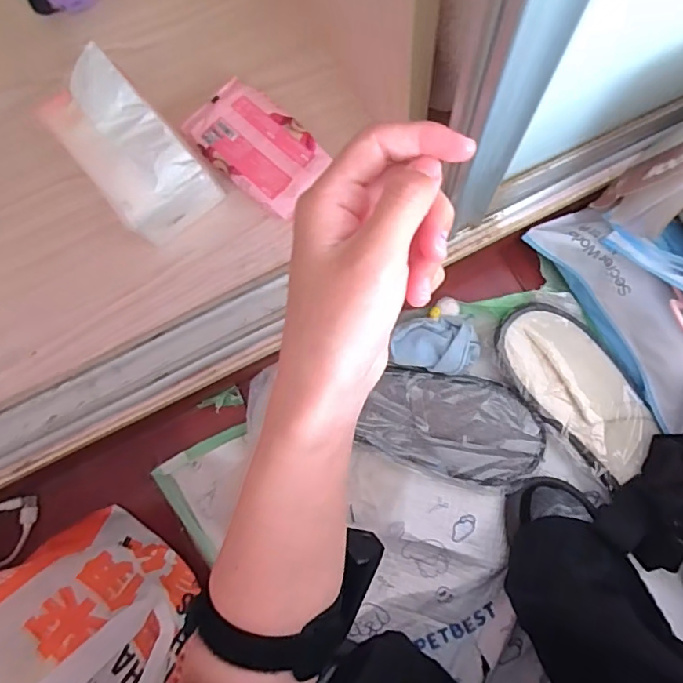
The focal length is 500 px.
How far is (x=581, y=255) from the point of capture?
0.524 meters

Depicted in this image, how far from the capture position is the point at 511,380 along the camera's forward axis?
0.549m

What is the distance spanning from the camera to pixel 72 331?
1.782 ft

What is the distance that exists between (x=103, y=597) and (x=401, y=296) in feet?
1.452

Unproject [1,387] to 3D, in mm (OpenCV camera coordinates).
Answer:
(-343, 45, 546)

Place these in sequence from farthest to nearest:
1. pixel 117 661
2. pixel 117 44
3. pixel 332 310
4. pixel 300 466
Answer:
pixel 117 44, pixel 117 661, pixel 300 466, pixel 332 310

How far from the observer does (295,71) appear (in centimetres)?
56.7

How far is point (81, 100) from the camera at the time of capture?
0.488 metres

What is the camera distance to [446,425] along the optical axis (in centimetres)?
55.6

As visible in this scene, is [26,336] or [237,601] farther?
[26,336]

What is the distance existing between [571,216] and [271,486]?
1.555ft

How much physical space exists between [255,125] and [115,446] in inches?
16.67

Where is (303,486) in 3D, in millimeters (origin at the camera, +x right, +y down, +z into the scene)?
(-16, 64, 230)

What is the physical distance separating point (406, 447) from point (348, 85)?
1.345ft

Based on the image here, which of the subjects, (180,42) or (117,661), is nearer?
(117,661)

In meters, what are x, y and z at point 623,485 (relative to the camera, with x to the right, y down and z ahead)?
(0.299, 0.151, 0.523)

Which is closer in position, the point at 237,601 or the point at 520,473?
the point at 237,601

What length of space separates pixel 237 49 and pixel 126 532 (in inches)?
22.28

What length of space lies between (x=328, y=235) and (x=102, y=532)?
1.679ft

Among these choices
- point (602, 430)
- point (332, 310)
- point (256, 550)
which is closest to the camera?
point (332, 310)

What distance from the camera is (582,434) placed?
0.524m

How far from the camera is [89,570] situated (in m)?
0.495

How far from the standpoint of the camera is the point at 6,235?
0.586m
